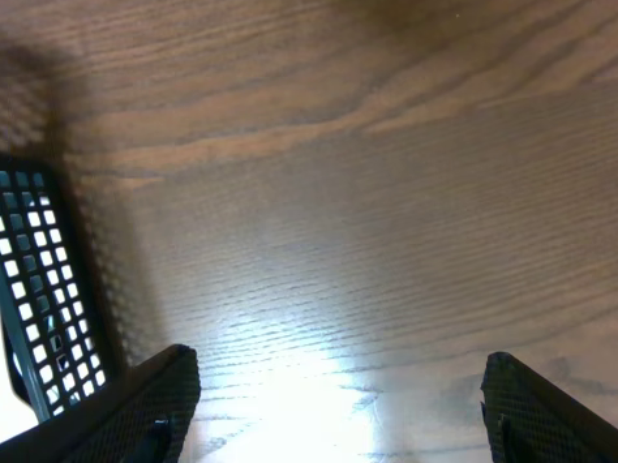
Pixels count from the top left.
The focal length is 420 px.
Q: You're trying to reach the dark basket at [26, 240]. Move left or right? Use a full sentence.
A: Relative to my fingers, the dark basket at [26, 240] is on my left.
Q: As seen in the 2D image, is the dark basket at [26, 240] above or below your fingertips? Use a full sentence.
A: The dark basket at [26, 240] appears above the fingertips in the 2D image.
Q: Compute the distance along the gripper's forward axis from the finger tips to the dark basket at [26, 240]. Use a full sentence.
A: Looking down the gripper's axis, the fingertips are behind the dark basket at [26, 240] by 14 cm.
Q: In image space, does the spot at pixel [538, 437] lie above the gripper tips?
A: No.
